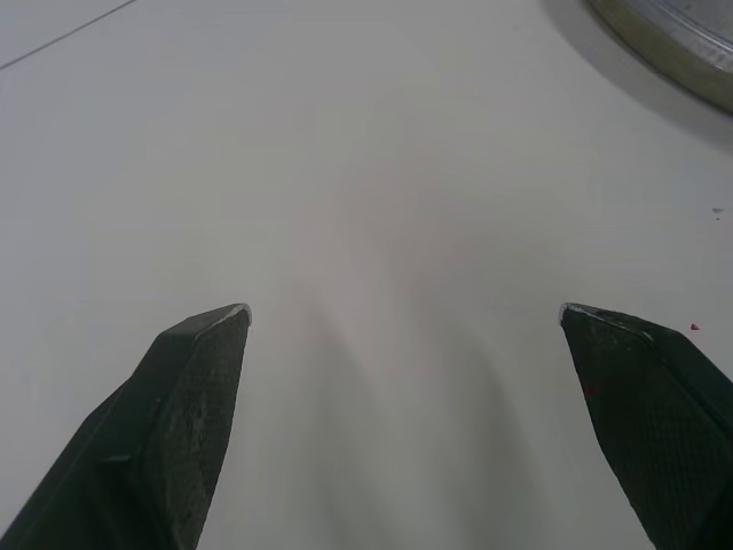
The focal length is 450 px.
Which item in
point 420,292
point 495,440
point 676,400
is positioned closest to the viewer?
point 676,400

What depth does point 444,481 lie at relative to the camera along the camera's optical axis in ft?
0.434

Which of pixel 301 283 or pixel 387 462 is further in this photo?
pixel 301 283

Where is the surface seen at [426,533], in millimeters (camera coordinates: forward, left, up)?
(128, -17, -73)

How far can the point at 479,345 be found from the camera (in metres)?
0.145

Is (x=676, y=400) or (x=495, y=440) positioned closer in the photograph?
(x=676, y=400)

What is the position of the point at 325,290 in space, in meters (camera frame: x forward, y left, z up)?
(0.162, 0.015, -0.005)

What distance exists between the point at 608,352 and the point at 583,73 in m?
0.144

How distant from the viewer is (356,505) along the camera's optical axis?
0.133 meters

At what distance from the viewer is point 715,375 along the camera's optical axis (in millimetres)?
64

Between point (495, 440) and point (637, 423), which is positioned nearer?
point (637, 423)

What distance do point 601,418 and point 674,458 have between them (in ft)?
0.066

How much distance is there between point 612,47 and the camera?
0.592ft

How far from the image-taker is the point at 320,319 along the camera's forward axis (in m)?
0.158

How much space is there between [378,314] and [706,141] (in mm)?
135

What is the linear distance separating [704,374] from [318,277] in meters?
0.122

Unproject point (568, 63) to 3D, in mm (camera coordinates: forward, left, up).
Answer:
(183, -82, 88)

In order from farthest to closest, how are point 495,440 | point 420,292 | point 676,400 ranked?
point 420,292 > point 495,440 > point 676,400

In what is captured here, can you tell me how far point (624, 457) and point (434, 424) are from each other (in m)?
0.068

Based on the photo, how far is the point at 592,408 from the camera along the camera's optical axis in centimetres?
8.8

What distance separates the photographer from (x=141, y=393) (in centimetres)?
6.1

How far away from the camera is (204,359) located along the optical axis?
0.239 feet

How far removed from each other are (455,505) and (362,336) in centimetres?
5.9
